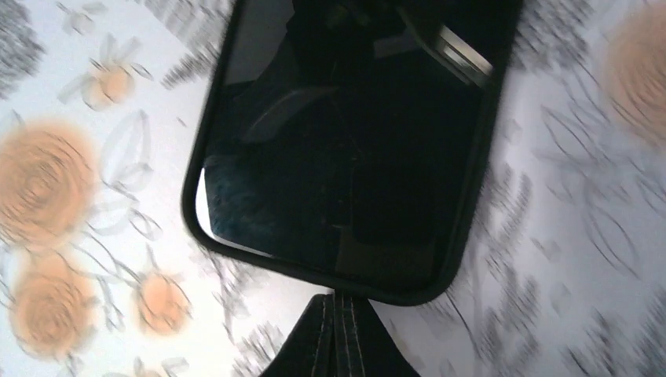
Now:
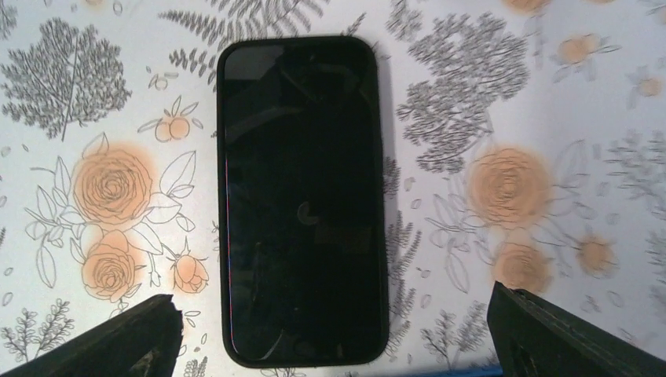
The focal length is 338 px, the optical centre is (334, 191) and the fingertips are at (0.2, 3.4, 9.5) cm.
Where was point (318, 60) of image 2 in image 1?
out of view
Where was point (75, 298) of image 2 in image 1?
[4, 360]
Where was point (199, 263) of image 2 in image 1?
[173, 283]
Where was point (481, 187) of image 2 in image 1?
[629, 78]
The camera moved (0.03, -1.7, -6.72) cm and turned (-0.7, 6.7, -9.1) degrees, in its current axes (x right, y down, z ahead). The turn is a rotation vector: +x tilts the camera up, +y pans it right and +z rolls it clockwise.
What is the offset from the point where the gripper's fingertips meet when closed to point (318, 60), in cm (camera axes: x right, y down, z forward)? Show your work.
In image 1: out of view, so can't triangulate
Depth by eye ≈ 16.1 cm
Right of the camera = (x - centre x) · depth / focal length = (318 - 334) · 16.1 / 338 = -0.8 cm
Down from the camera = (y - centre y) · depth / focal length = (60 - 191) · 16.1 / 338 = -6.2 cm
From the fingertips = (right, down, depth) - fingertips = (-0.8, -6.2, 16.1) - (0.2, 3.4, 9.5) = (-1.0, -9.6, 6.6) cm
Would closing now pinch that exact spot? no
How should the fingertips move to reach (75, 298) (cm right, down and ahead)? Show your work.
In image 1: (4, 360)
Lens distortion: small
Without the rotation = (4, 360) rotated by (0.7, -6.7, 9.1) degrees = (-108, 313)
Parallax in x = -108 - 75 = -183 px
Pixels from centre = -108 - 334 = -442 px
Depth = (focal length · move right - pixels from centre · move ahead) / parallax = (338 · 0.03 - (-442) · (-6.72)) / (-183) = (10.14 - 2970.24) / (-183) = -2960.1 / (-183) = 16.2 cm
Right of the camera ≈ -12.6 cm
Down from the camera ≈ 5.2 cm
From the fingertips = (right, down, depth) - fingertips = (-12.6, 5.2, 16.2) - (0.2, 3.4, 9.5) = (-12.8, 1.8, 6.7) cm
Would closing now pinch that exact spot? no
